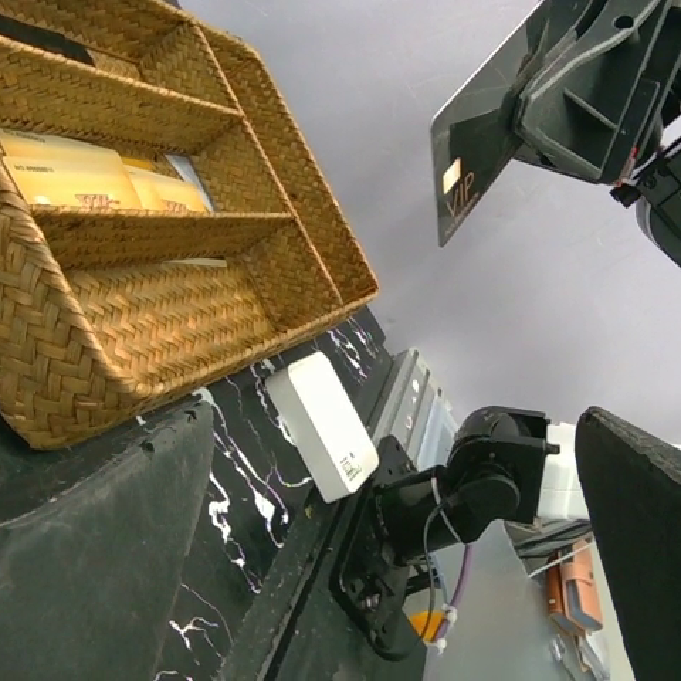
What's the forward offset of the woven tray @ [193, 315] from the fingertips along the tool axis? Reply in plain English. The gripper's remaining advance to be level with the woven tray is 19.1cm.
Is the gripper currently to the right of the woven tray, so that it must move left? yes
